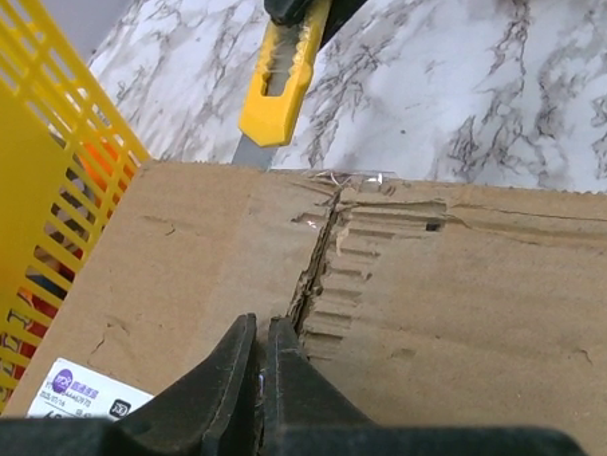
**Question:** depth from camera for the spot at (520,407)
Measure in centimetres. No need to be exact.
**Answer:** Looks like 12 centimetres.

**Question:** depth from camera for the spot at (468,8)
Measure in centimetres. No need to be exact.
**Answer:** Looks like 45 centimetres.

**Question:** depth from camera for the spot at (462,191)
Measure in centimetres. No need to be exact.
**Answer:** Looks like 15 centimetres.

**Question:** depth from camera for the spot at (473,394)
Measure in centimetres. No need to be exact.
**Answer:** Looks like 12 centimetres.

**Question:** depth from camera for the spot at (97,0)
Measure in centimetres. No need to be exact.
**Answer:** Looks like 67 centimetres.

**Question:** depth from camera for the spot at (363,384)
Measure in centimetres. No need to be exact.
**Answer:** Looks like 13 centimetres.

